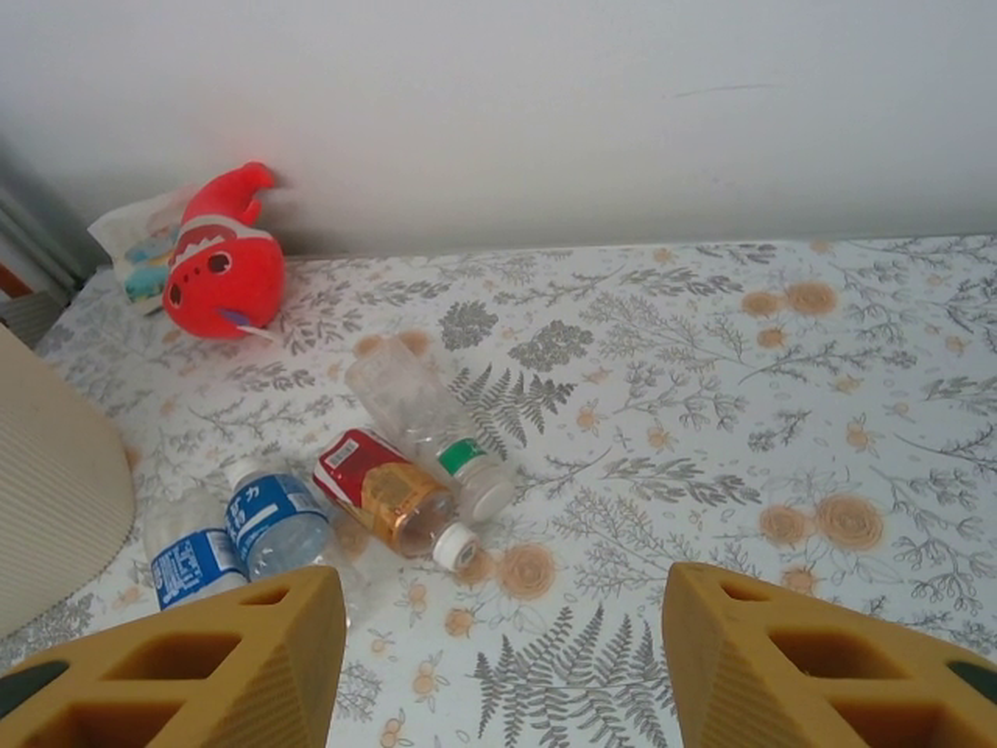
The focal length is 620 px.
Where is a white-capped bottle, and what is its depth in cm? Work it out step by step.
Pixel: (421, 416)
Edges: (407, 455), (460, 405)
Size in the image = √((460 − 407)² + (455 − 405)²) = 73 px
Real size ≈ 5.5 cm
Distance from the camera = focal length × real size / size in the image = 620 × 5.5 / 73 = 46.7 cm
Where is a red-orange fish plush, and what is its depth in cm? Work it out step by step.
Pixel: (223, 292)
Edges: (175, 250), (281, 250)
Size in the image = 281 − 175 = 106 px
Real size ≈ 10.4 cm
Distance from the camera = focal length × real size / size in the image = 620 × 10.4 / 106 = 60.8 cm
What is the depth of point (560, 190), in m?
0.635
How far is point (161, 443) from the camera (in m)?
0.582
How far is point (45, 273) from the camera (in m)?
0.796
